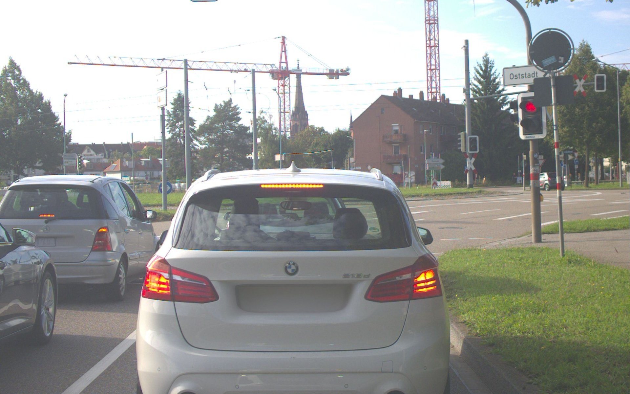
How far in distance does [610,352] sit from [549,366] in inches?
26.4

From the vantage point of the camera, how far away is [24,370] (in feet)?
29.7

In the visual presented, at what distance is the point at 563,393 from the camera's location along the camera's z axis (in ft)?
23.0

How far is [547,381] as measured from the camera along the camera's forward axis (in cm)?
750

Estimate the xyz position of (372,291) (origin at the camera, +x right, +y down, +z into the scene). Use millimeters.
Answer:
(310, 509, 5884)

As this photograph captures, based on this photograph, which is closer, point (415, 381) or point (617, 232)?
point (415, 381)

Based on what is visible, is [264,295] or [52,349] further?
[52,349]

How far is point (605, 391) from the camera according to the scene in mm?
7053

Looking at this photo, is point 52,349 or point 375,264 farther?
point 52,349

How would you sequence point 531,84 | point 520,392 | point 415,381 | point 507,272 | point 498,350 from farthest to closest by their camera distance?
point 531,84, point 507,272, point 498,350, point 520,392, point 415,381

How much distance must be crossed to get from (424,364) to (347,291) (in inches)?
21.6

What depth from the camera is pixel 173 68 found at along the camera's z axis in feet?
127

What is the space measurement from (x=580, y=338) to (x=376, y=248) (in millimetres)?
3820

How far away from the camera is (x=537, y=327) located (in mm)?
9822

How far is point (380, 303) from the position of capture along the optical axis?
19.2ft

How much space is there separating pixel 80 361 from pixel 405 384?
14.6 ft

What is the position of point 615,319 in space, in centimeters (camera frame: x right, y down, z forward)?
(267, 111, 992)

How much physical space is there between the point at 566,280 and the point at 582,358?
19.6 feet

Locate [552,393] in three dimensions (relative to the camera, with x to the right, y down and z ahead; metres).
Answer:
(1.50, 1.25, 7.06)

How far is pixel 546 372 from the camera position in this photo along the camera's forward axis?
299 inches

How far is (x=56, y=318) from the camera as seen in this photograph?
10.4m

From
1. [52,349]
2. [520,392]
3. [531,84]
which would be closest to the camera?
[520,392]

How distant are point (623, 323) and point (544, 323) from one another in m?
0.68
